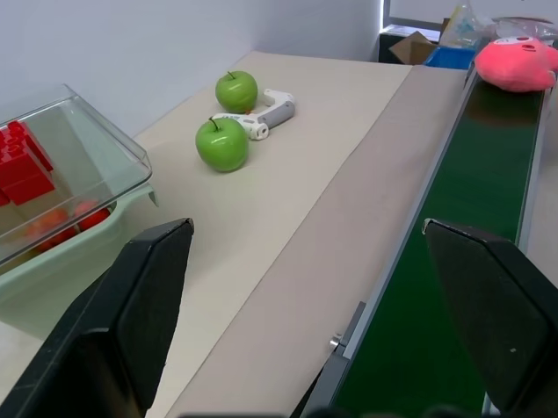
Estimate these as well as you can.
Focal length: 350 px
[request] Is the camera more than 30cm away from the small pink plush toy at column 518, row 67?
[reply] yes
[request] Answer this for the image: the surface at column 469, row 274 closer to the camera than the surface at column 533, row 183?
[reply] yes
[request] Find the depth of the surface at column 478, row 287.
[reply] The surface at column 478, row 287 sits 7.7cm from the camera.
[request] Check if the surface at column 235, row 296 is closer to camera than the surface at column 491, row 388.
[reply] no
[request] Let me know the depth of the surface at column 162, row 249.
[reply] The surface at column 162, row 249 has a depth from the camera of 7.9cm.
